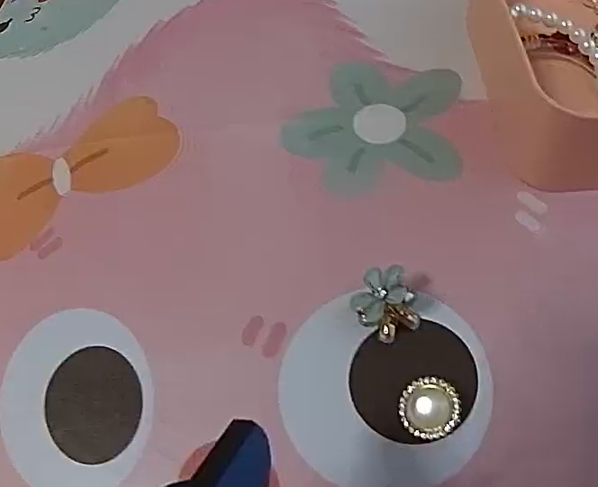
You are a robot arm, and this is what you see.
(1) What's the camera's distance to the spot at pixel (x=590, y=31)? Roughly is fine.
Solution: approx. 23 cm
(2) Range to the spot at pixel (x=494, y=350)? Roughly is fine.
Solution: approx. 17 cm
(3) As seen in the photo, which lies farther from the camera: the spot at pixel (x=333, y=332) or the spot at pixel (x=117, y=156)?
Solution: the spot at pixel (x=117, y=156)
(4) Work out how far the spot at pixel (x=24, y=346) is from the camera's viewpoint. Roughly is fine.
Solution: approx. 20 cm
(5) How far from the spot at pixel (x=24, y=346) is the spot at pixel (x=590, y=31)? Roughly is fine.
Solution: approx. 29 cm
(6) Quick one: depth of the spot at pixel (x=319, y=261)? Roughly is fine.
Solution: approx. 19 cm
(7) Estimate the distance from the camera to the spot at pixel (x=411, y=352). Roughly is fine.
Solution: approx. 18 cm
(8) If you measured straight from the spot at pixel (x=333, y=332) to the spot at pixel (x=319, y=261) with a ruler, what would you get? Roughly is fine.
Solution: approx. 3 cm
